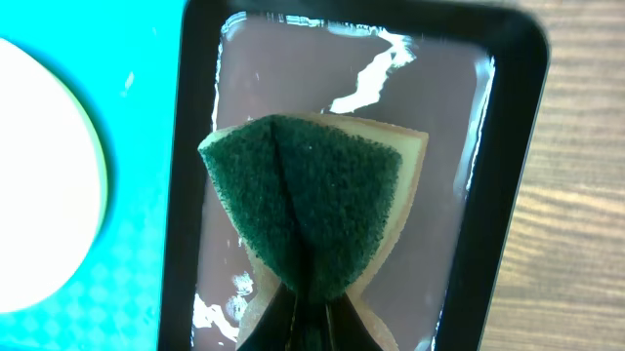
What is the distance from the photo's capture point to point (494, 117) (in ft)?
0.615

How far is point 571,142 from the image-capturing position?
19.6 cm

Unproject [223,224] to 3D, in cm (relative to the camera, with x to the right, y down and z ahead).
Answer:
(-5.9, 3.5, 21.6)

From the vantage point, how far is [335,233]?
0.259 feet

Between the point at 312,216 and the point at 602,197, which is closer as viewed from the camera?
the point at 312,216

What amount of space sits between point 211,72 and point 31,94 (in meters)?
0.120

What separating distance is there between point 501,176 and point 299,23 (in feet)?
0.488

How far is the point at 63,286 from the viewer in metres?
0.231

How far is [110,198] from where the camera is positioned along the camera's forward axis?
0.217 m

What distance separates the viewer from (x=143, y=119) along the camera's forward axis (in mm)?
208

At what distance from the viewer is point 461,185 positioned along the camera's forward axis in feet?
0.660

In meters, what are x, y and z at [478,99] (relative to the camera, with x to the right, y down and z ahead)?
(0.103, -0.046, 0.193)

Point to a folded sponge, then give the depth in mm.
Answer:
(312, 185), 82 mm

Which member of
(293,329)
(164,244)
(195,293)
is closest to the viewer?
(293,329)

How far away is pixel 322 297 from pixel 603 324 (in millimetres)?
246

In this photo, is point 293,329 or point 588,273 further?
point 588,273

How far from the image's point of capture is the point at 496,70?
0.187 metres

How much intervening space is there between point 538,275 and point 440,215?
0.079 metres
